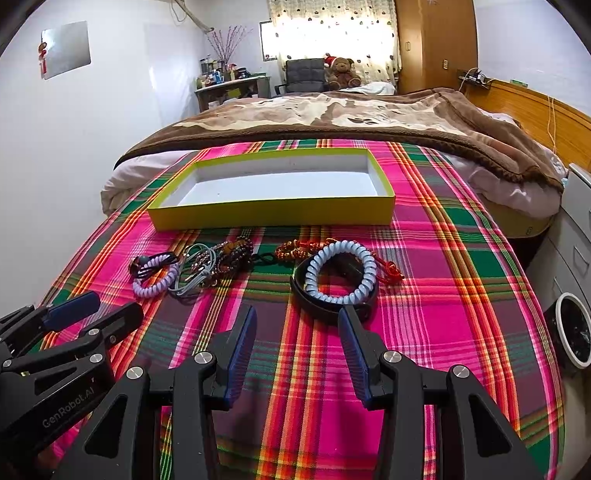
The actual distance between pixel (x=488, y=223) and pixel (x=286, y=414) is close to 12 in.
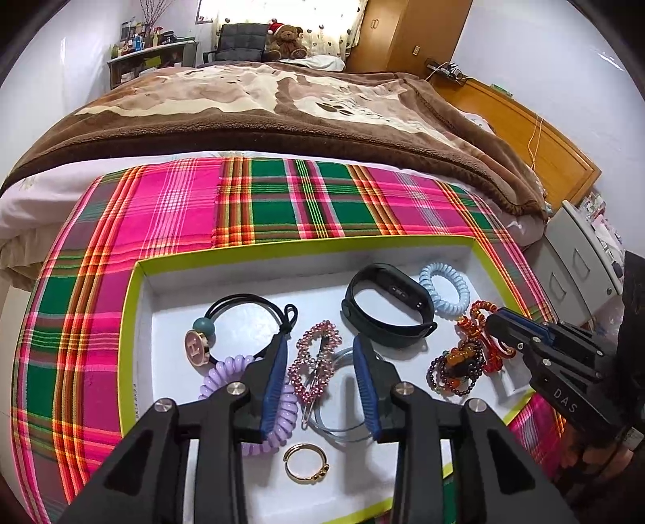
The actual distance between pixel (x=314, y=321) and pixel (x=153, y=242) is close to 6 in.
